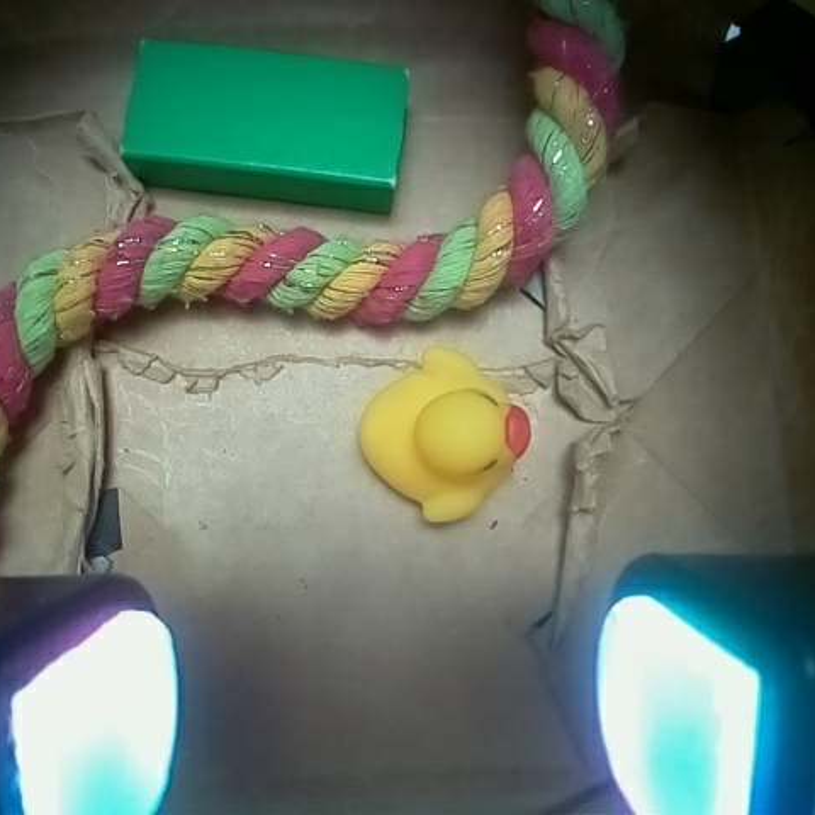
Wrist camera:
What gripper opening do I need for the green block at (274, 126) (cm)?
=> Approximately 3.2cm
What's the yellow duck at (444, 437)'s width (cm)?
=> Approximately 3.0cm
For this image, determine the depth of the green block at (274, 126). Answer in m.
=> Approximately 0.122m
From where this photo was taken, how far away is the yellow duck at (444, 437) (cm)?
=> Approximately 10.7cm
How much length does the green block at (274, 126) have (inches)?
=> Approximately 2.4in
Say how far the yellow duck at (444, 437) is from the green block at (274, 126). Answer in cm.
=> Approximately 7.8cm
